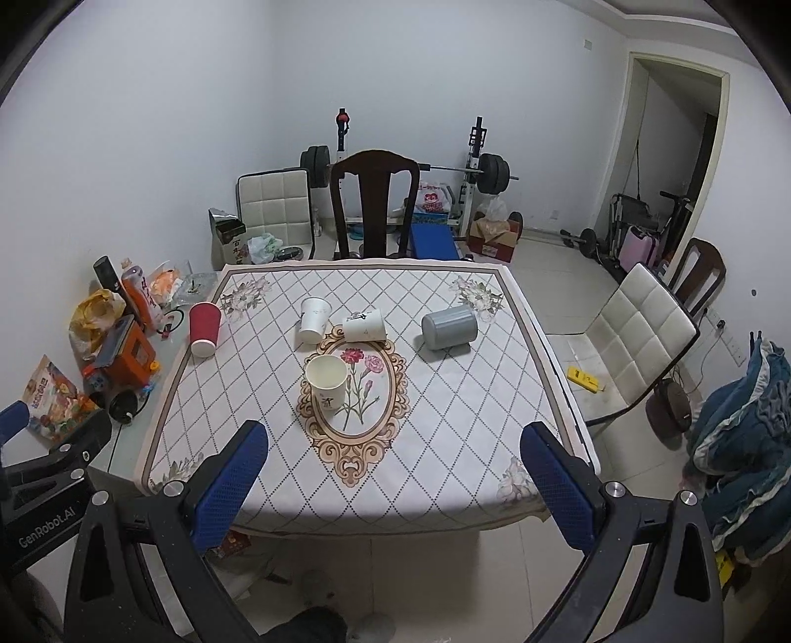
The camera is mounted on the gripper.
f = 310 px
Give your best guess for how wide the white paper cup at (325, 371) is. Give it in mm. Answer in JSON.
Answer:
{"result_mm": 68}
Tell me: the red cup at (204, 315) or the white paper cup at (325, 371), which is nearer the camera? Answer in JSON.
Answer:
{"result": "white paper cup"}
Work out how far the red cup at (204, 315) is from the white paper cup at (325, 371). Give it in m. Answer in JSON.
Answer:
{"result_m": 0.371}
